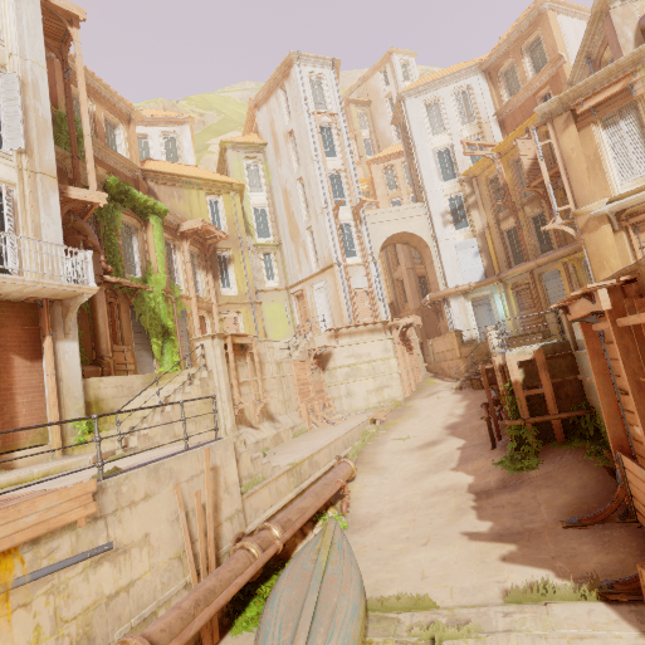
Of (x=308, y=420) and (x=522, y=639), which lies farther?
(x=308, y=420)

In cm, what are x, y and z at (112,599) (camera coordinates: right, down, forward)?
(-294, 390, 597)

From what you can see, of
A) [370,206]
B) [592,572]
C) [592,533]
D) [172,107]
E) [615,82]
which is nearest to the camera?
[592,572]

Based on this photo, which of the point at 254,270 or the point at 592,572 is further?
the point at 254,270

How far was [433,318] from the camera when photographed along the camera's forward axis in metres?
38.2

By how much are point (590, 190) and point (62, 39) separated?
21.6m

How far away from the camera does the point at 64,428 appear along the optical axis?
11.6 meters

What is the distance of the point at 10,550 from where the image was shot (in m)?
4.99

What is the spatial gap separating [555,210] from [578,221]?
39.1 inches

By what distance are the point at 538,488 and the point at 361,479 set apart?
619cm

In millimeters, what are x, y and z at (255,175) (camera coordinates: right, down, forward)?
(-5304, -12037, 33152)

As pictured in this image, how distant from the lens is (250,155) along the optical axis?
108 feet

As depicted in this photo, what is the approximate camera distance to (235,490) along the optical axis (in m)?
9.02

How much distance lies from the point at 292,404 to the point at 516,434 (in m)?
10.9

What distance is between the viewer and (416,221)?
29789 mm

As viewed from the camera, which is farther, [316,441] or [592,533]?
[316,441]

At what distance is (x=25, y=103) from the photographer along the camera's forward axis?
12974 mm

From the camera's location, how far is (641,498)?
22.8 ft

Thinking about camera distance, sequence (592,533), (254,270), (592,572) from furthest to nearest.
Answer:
(254,270) > (592,533) > (592,572)

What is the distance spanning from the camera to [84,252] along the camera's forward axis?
12.1m

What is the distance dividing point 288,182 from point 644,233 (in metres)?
23.6

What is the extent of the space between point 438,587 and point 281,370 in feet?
42.1

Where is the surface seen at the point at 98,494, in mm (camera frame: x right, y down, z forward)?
(-3217, 2492, 6124)
